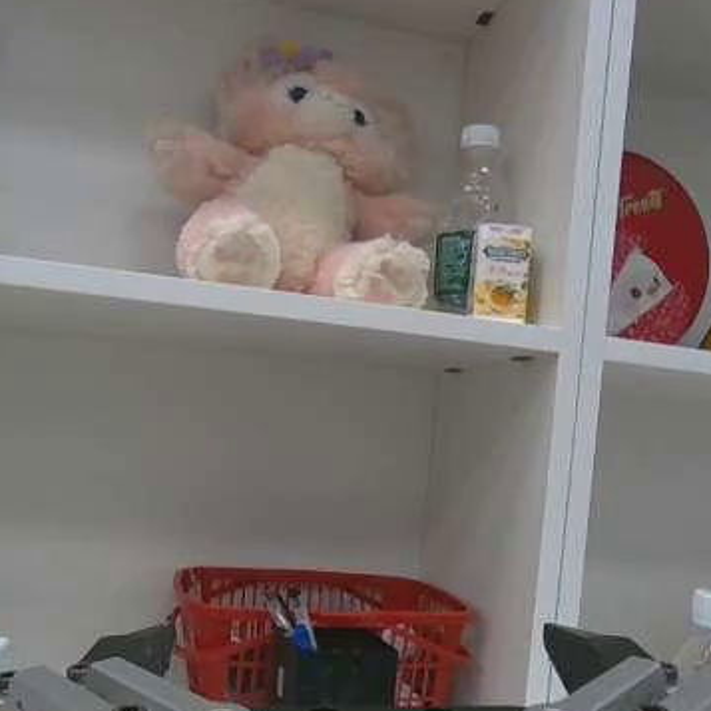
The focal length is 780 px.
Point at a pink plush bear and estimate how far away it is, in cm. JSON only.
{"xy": [299, 214], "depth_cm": 63.1}
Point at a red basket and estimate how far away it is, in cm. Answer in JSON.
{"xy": [228, 632], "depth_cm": 58.6}
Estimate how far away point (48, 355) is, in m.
0.71
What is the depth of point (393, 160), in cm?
71.4
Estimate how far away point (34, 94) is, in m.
0.70
